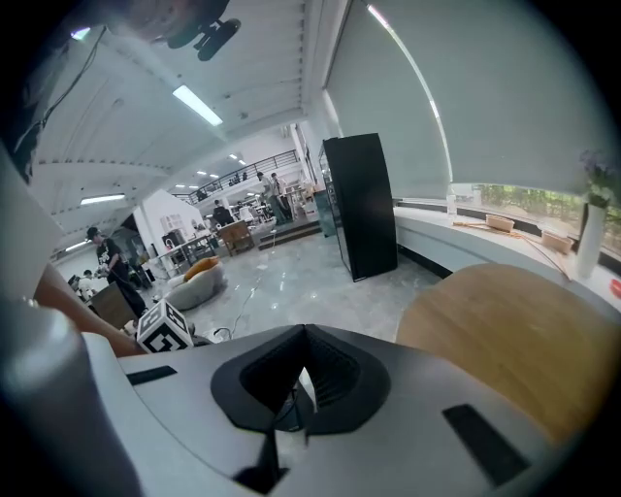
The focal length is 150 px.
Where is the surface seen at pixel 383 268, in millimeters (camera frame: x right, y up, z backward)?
(626, -125, -1097)

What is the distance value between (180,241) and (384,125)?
17.337 feet

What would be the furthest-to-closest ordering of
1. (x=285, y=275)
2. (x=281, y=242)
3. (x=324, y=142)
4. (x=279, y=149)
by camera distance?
(x=279, y=149) > (x=281, y=242) > (x=285, y=275) > (x=324, y=142)

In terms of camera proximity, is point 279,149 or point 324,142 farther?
point 279,149

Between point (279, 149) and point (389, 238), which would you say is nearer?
point (389, 238)

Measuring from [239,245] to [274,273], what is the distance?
6.645 feet

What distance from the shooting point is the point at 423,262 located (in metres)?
0.995

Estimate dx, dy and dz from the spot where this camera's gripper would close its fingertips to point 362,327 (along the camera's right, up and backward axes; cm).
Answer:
(31.8, -36.0, -62.3)

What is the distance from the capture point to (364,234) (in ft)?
3.256

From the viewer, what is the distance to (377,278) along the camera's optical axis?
1085 mm

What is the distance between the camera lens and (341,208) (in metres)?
0.931

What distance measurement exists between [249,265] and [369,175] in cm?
208.8

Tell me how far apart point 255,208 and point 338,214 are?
4.182 metres

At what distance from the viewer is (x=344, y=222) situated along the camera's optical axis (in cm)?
96.1

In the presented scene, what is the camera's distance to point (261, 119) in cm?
248.9

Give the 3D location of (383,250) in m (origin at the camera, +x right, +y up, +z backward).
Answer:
(0.594, 0.016, -1.043)

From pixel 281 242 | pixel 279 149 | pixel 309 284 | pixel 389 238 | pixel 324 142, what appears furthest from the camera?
pixel 279 149

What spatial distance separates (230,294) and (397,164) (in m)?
2.206

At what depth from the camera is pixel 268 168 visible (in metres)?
4.186

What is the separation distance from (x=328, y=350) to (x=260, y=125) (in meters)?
3.923

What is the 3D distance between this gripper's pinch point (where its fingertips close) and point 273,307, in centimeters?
113.1

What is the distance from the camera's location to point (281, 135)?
384.0 cm

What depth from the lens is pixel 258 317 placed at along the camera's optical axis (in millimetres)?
1053

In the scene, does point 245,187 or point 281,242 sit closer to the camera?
point 281,242

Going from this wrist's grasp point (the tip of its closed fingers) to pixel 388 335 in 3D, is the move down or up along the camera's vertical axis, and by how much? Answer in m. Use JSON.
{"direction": "down", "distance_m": 0.367}

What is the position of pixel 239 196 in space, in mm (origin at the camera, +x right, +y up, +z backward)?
(-2225, 1874, -4428)

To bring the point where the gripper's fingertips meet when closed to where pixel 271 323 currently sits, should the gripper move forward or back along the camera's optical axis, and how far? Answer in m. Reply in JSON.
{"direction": "forward", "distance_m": 0.854}
